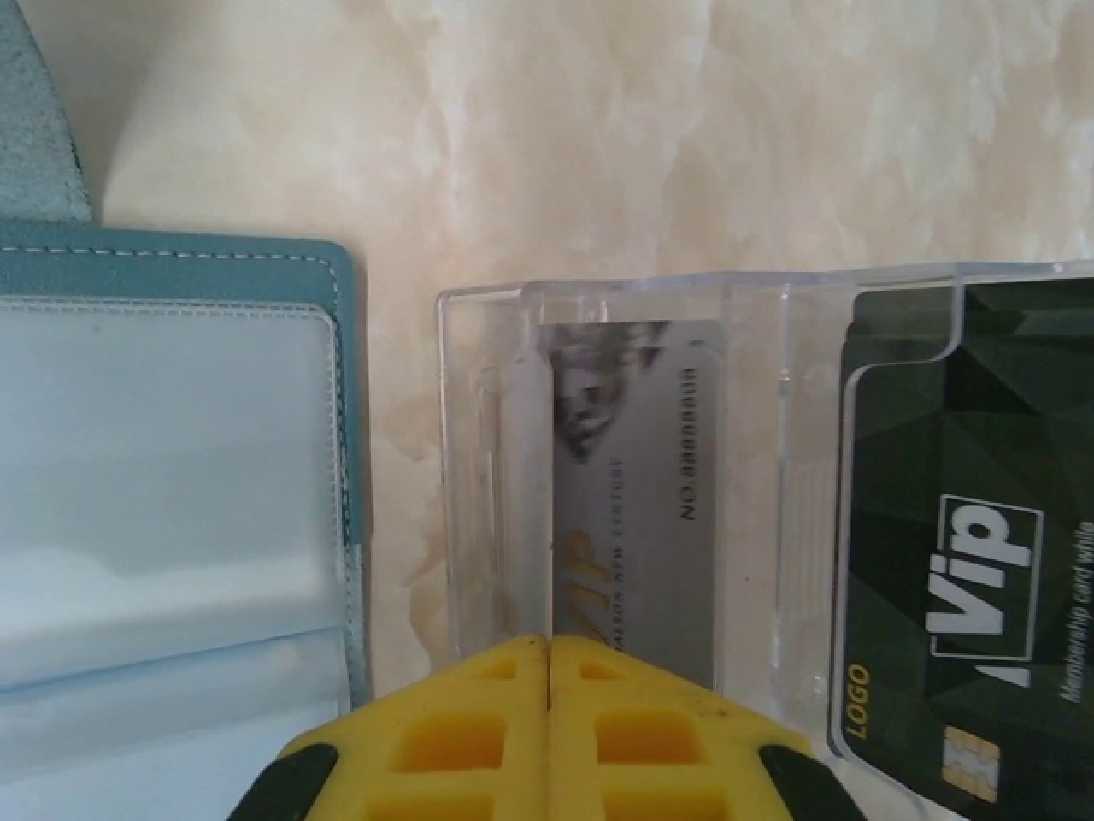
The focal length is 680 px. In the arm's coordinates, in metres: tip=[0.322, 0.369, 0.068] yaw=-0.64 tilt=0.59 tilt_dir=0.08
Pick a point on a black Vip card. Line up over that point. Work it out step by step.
Black Vip card: pixel (963, 676)
Spot straight below the gripper: (429, 565)
Offset right in the picture ≈ 0.072 m
Offset up in the picture ≈ -0.010 m
Picture right, in the arm's axes = (cos(yaw), sin(yaw)) = (cos(-0.64), sin(-0.64)) = (0.802, -0.597)
Picture up, in the arm's axes = (-sin(yaw), cos(yaw)) = (0.597, 0.802)
Move = offset right × picture right + offset up × picture up = 0.072 × (0.802, -0.597) + (-0.010) × (0.597, 0.802) = (0.052, -0.051) m
Goal = tip + move = (0.322, 0.369) + (0.052, -0.051) = (0.374, 0.318) m
Length of the move = √(0.052² + (-0.051)²) = 0.073 m
Lined up already (within 0.02 m)? 0.073 ≥ 0.02, so no
